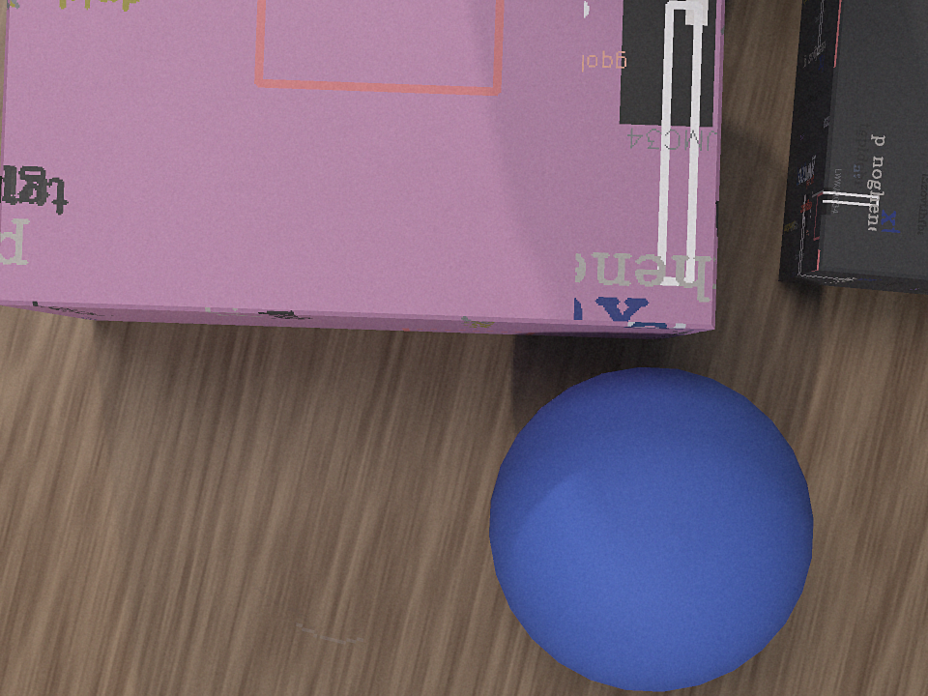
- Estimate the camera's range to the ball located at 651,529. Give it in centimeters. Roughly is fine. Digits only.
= 29
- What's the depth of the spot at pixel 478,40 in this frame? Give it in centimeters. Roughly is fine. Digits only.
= 28
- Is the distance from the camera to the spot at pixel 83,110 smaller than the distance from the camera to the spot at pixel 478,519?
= yes
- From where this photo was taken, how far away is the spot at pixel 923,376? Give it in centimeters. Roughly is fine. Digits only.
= 36
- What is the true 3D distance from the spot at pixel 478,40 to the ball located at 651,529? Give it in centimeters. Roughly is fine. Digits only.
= 10
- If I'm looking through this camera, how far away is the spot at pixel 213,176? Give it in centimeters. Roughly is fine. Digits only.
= 28
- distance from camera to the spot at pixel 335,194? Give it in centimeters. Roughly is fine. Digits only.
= 28
